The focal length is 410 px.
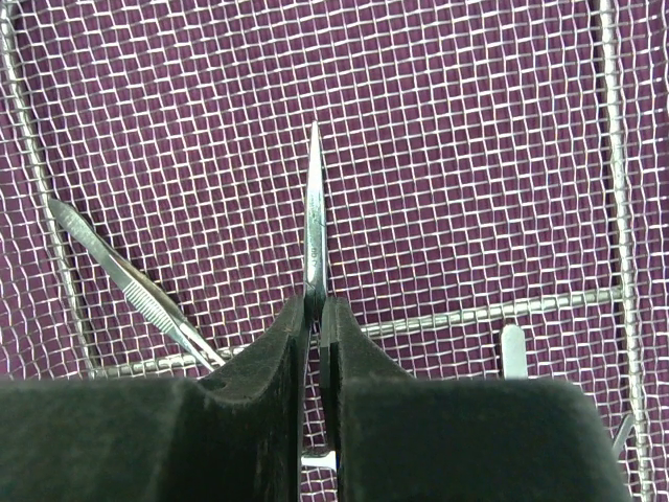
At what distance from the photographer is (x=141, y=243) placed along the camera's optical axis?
0.505 feet

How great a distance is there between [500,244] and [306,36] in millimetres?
101

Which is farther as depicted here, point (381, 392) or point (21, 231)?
point (21, 231)

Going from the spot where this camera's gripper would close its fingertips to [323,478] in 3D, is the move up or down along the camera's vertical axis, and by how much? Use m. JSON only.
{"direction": "down", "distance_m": 0.074}

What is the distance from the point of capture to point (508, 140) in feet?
0.477

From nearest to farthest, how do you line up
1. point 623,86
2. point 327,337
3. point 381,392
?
point 381,392 < point 327,337 < point 623,86

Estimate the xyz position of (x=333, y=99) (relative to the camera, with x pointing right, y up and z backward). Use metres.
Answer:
(-0.001, 0.054, -0.145)

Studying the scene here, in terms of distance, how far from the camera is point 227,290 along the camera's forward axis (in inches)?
6.14

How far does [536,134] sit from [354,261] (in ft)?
0.259

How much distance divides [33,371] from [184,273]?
0.245ft

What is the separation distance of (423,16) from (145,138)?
0.107 metres

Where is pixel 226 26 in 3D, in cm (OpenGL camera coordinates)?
(-3.8, 7.9, -14.2)

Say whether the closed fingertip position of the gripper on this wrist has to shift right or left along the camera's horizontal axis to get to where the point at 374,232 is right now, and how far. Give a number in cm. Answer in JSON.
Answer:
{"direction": "right", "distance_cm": 2.1}

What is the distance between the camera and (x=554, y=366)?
0.157 meters

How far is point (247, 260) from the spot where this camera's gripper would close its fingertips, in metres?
0.031

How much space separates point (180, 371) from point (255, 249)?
0.192 feet

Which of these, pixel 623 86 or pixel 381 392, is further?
pixel 623 86

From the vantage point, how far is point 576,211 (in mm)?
147

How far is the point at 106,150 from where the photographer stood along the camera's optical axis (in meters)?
0.150

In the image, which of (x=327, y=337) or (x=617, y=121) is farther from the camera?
(x=617, y=121)

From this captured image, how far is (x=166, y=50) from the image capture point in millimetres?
144

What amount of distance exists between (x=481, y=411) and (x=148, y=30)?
163 millimetres

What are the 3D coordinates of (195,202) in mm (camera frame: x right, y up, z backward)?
(-52, 19, -151)

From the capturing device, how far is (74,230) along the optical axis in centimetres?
15.0

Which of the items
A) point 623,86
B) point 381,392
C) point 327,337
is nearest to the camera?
point 381,392

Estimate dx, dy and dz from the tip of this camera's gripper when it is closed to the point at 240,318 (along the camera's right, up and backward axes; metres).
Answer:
(-0.030, -0.007, -0.008)

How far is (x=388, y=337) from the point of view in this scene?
0.156 meters
